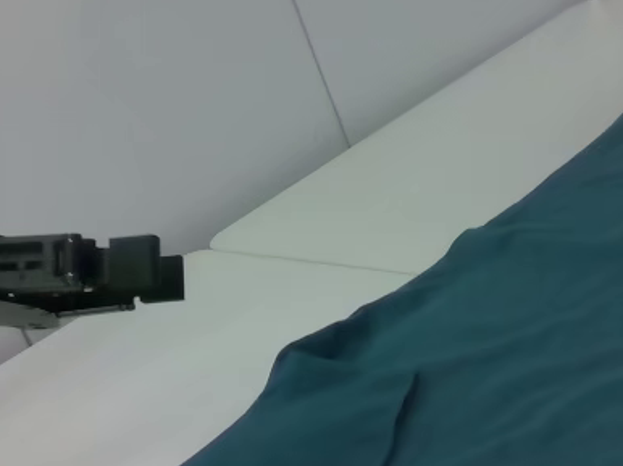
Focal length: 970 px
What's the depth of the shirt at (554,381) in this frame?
47.1cm
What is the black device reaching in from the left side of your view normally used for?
Gripping and holding objects
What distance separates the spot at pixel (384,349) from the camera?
56.0cm
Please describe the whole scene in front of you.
A piece of dark teal fabric with a few folds is spread over a smooth white surface, filling the lower right of the view. A black gripper reaches in from the left, and a plain pale grey panelled background with a thin dark seam is visible at the top.
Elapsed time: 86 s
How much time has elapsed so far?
86 seconds have elapsed.
